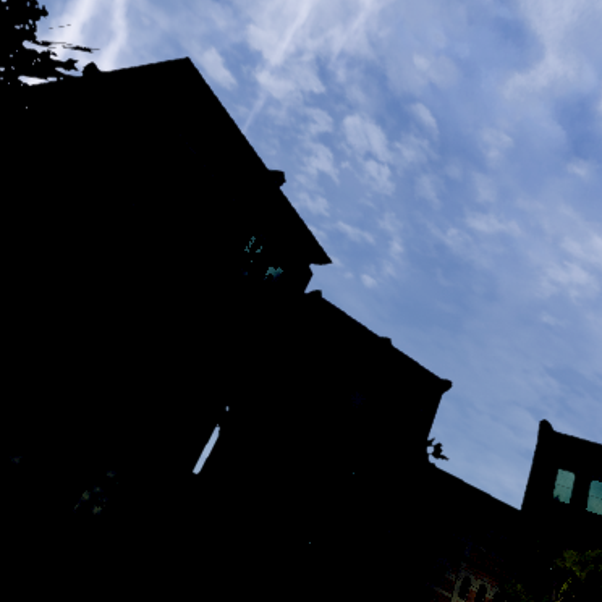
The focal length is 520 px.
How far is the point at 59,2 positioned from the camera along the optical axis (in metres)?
73.5

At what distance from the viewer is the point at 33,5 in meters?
9.69

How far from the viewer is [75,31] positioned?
76.1m

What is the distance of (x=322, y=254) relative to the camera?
2474 cm

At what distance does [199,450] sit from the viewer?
21.3 meters

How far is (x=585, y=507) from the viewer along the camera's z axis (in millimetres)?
29966

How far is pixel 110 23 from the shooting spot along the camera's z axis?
7801cm
